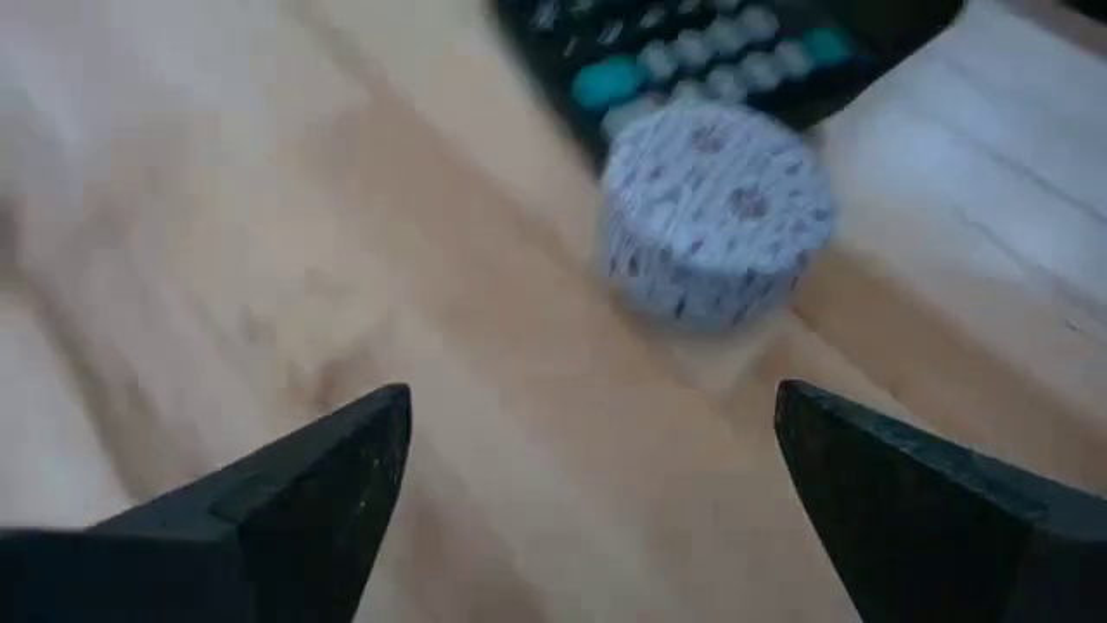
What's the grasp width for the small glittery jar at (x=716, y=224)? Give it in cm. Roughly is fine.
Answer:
6 centimeters.
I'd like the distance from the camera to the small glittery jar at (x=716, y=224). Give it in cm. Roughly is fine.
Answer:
14 centimeters.
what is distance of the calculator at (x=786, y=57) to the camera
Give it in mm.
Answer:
184 millimeters.
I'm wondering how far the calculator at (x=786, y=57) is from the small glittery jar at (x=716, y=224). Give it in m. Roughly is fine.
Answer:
0.08 meters.
